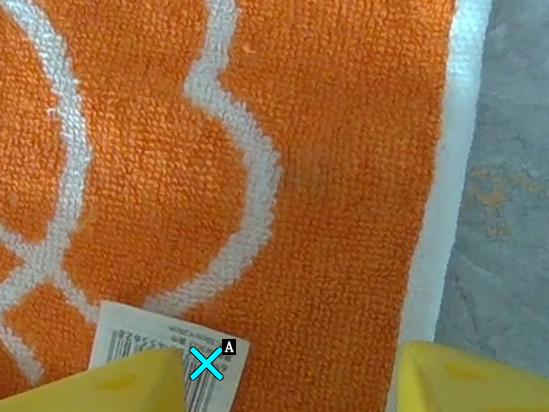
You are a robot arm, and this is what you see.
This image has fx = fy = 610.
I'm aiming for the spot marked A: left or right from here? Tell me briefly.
Left, no doubt.
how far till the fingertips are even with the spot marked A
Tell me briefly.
Something like 0.9 inches.
